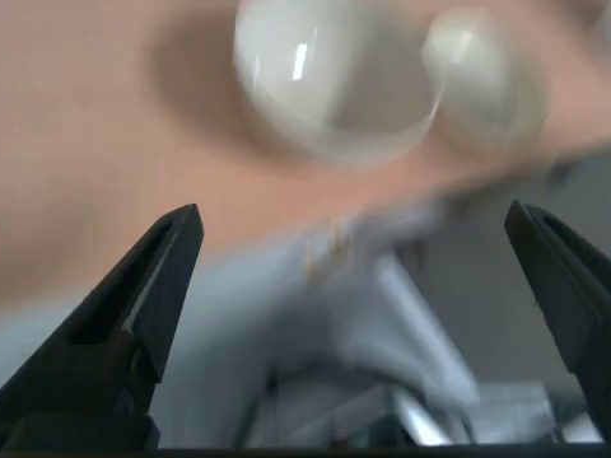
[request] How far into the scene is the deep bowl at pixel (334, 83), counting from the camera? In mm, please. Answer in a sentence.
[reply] From the viewpoint of this photo, the deep bowl at pixel (334, 83) is 332mm away.
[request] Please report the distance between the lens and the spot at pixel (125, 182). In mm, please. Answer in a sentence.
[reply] The camera sees the spot at pixel (125, 182) at a depth of 259mm.
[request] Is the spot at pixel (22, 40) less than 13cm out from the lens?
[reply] No
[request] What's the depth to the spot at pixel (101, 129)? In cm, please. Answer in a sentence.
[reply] The spot at pixel (101, 129) lies at roughly 26.8cm from the camera.
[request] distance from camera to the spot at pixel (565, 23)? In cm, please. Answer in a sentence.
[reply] Looking through the camera, the spot at pixel (565, 23) is about 51.4cm away.
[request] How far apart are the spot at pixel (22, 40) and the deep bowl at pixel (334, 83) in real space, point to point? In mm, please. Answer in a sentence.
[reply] The deep bowl at pixel (334, 83) lies at a distance from the spot at pixel (22, 40) of about 214mm.
